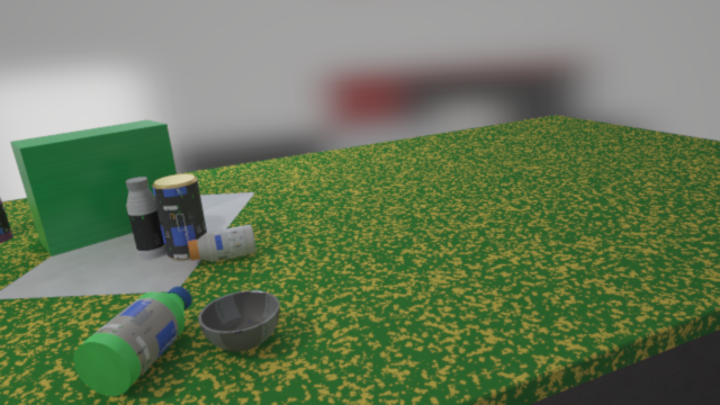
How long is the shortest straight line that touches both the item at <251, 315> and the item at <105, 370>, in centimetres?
2

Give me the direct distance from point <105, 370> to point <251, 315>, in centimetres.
16

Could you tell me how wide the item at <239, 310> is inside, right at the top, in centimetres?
8

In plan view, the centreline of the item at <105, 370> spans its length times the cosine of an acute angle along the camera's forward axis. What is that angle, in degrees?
14

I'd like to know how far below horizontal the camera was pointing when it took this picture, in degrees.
19

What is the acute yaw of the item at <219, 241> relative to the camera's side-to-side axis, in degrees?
20

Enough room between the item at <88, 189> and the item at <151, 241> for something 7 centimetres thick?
Yes.

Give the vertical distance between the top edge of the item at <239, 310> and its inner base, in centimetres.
3

